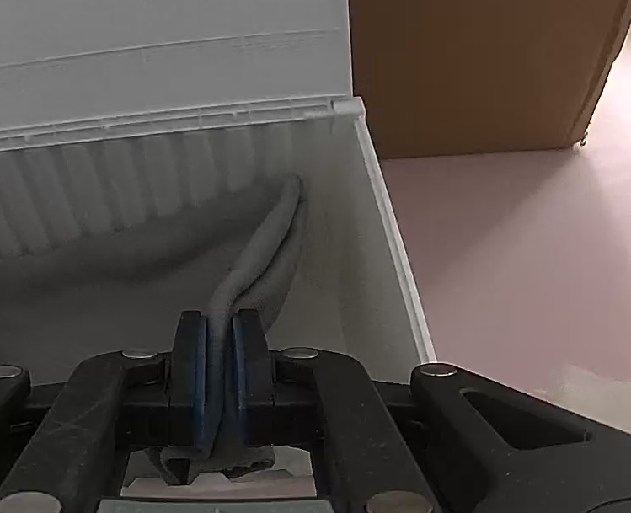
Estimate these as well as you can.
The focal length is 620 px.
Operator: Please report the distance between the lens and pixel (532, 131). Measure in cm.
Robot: I'd estimate 29.8 centimetres.
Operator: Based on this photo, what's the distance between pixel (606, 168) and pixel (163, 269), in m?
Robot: Around 0.234 metres, point to point.
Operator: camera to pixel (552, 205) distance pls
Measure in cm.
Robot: 29.1 centimetres from the camera.
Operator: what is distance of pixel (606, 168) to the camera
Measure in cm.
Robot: It's about 30.8 centimetres away.
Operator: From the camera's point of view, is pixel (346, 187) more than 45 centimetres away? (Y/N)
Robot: N
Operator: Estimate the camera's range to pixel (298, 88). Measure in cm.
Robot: Roughly 18.1 centimetres from the viewpoint.
